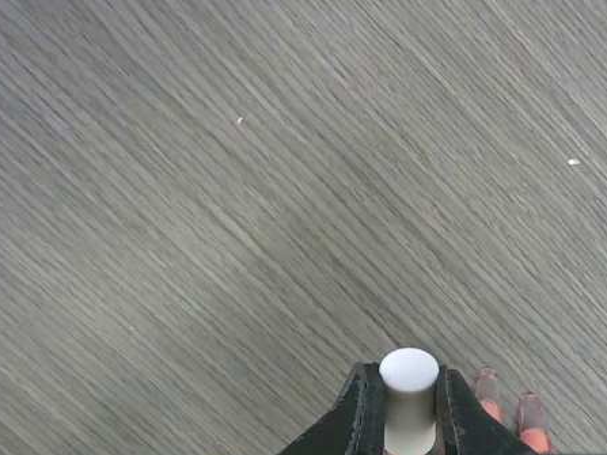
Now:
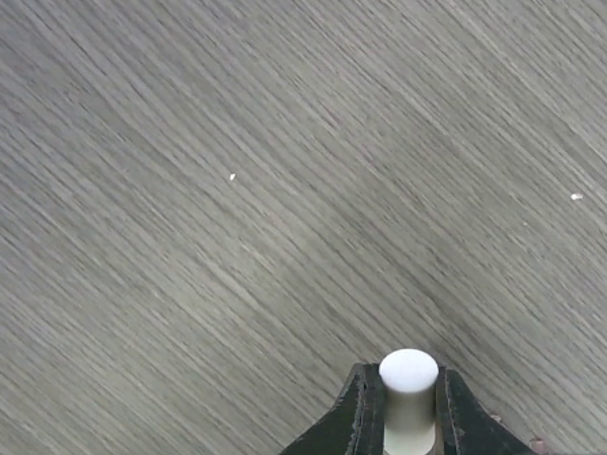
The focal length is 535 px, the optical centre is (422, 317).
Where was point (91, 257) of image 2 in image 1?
[85, 193]
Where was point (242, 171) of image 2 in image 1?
[250, 115]
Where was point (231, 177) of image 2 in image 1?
[238, 120]
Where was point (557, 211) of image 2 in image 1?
[555, 174]
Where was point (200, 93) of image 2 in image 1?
[210, 33]
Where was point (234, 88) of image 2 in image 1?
[245, 32]
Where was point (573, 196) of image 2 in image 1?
[570, 161]
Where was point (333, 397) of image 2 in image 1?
[332, 346]
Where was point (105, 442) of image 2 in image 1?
[91, 387]
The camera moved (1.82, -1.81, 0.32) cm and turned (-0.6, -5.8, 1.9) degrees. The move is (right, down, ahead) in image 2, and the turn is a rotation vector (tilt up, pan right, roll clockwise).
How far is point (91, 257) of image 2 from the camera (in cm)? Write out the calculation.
Same point in image 1: (85, 193)
Lens distortion: small
Without the rotation = (85, 193) rotated by (0.6, 5.8, -1.9) degrees = (152, 204)
Parallax in x = 152 - 91 = 61 px
Pixels from centre = 152 - 422 = -270 px
Depth = (focal length * move right - pixels from centre * move ahead) / parallax = (535 * 1.82 - (-270) * 0.32) / 61 = (973.7 - (-86.4)) / 61 = 1060.1 / 61 = 17.4 cm
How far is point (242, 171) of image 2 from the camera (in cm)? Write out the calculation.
Same point in image 1: (250, 115)
Lens distortion: small
Without the rotation = (250, 115) rotated by (0.6, 5.8, -1.9) degrees = (301, 119)
Parallax in x = 301 - 242 = 59 px
Pixels from centre = 301 - 422 = -121 px
Depth = (focal length * move right - pixels from centre * move ahead) / parallax = (535 * 1.82 - (-121) * 0.32) / 59 = (973.7 - (-38.72)) / 59 = 1012.42 / 59 = 17.2 cm
